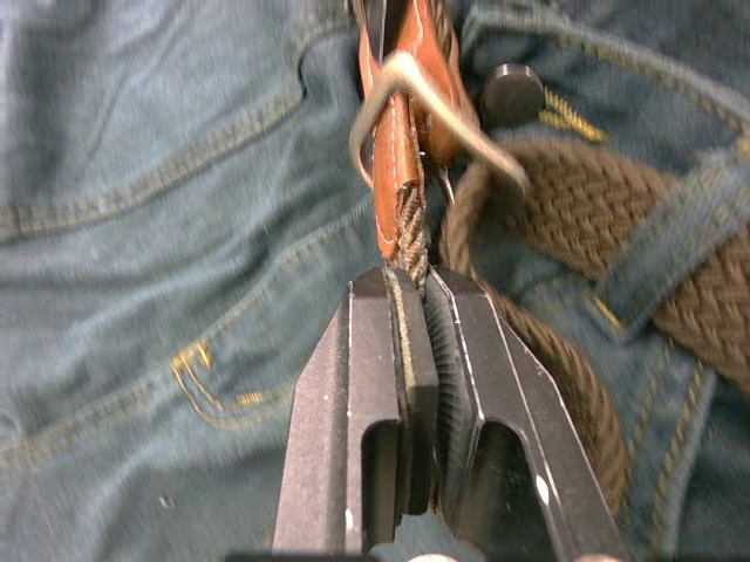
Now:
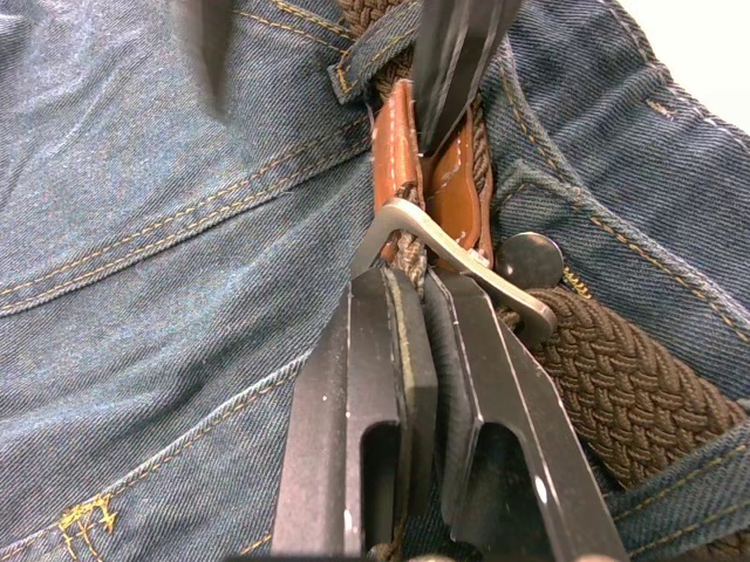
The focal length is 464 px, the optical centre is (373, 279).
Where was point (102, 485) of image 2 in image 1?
[200, 335]
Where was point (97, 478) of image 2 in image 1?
[197, 330]
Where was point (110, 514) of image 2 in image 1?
[207, 355]
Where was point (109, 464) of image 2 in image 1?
[205, 320]
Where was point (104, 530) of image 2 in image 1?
[203, 367]
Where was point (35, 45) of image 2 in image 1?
out of view
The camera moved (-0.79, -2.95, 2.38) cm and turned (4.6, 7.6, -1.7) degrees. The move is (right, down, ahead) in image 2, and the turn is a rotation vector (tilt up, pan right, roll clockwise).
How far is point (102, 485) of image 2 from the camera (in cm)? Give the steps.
Match in image 1: (200, 335)
Lens distortion: small
With the camera's turn undone = (200, 335) rotated by (-4.6, -7.6, 1.7) degrees = (121, 371)
Shift in y = 371 − 485 = -114 px
Pixels from centre = 371 − 279 = 92 px
Depth = (focal length × move down − pixels from centre × move ahead) ÷ shift = (464 × (-2.95) − 92 × 2.38) ÷ (-114) = (-1368.8 − 218.96) ÷ (-114) = -1587.76 ÷ (-114) = 13.9 cm
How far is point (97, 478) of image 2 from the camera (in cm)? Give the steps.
Match in image 1: (197, 330)
Lens distortion: small
With the camera's turn undone = (197, 330) rotated by (-4.6, -7.6, 1.7) degrees = (117, 366)
Shift in y = 366 − 478 = -112 px
Pixels from centre = 366 − 279 = 87 px
Depth = (focal length × move down − pixels from centre × move ahead) ÷ shift = (464 × (-2.95) − 87 × 2.38) ÷ (-112) = (-1368.8 − 207.06) ÷ (-112) = -1575.86 ÷ (-112) = 14.1 cm
